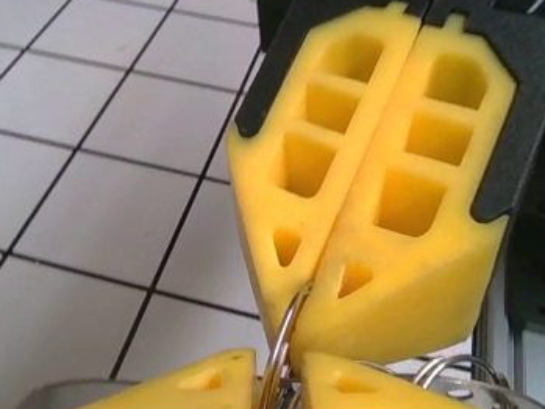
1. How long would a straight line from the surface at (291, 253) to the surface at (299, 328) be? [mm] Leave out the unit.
13
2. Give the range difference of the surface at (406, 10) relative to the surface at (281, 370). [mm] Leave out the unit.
20
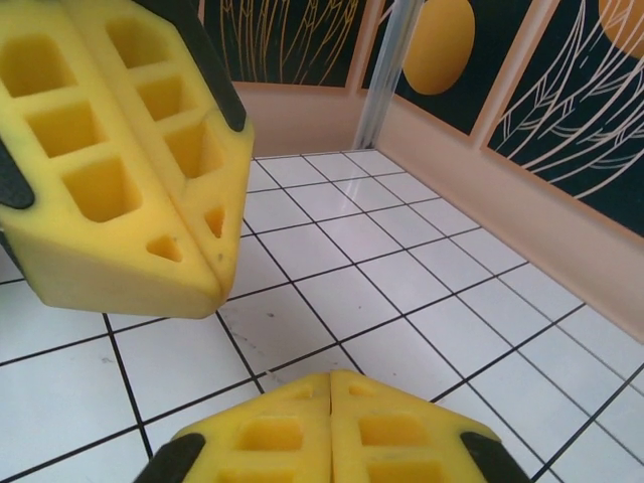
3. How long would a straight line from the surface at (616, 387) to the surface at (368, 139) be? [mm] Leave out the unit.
671
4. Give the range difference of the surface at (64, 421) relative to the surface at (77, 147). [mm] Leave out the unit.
227
